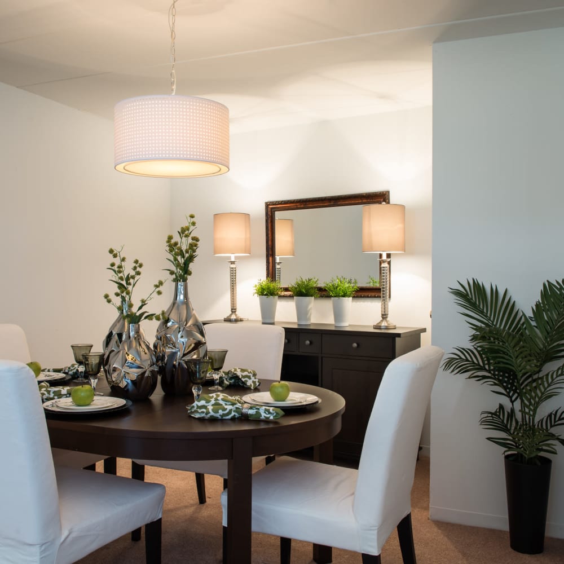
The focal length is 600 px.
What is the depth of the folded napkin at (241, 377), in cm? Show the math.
Opposite edges: (218, 379), (260, 381)
Actual size ~ 17.1 cm
Size in the image = sqrt((260 - 218)**2 + (381 - 379)**2) = 42 px
Distance = focal length * actual size / size in the image = 600 * 17.1 / 42 = 244.3 cm
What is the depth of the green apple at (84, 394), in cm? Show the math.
Opposite edges: (70, 395), (94, 395)
Actual size ~ 8.0 cm
Size in the image = 94 - 70 = 24 px
Distance = focal length * actual size / size in the image = 600 * 8.0 / 24 = 200.0 cm
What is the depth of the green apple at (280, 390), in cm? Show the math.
Opposite edges: (268, 391), (290, 391)
Actual size ~ 7.4 cm
Size in the image = 290 - 268 = 22 px
Distance = focal length * actual size / size in the image = 600 * 7.4 / 22 = 201.8 cm
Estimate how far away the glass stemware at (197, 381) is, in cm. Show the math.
Opposite edges: (187, 359), (197, 400)
Actual size ~ 15.8 cm
Size in the image = sqrt((197 - 187)**2 + (400 - 359)**2) = 42 px
Distance = focal length * actual size / size in the image = 600 * 15.8 / 42 = 225.7 cm
